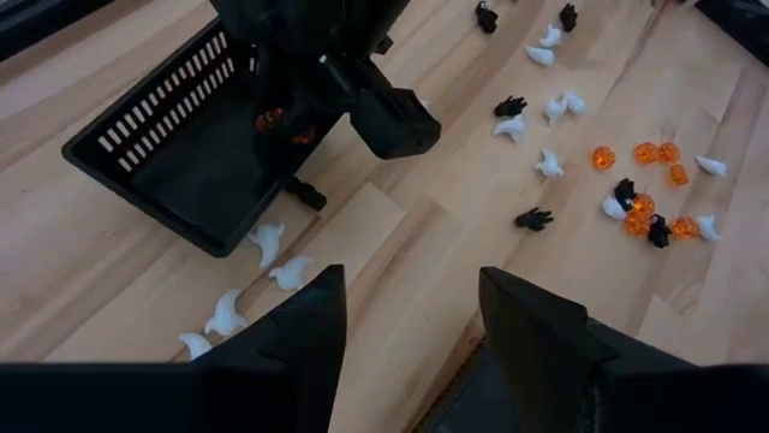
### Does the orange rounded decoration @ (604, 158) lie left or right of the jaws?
right

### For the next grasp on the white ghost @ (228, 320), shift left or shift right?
left

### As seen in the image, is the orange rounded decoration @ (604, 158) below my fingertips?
no

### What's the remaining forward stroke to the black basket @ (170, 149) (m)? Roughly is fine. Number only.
0.19

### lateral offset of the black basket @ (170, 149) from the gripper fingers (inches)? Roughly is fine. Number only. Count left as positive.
+7

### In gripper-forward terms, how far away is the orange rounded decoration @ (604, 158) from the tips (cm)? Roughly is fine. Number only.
30

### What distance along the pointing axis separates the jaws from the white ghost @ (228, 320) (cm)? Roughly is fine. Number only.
13

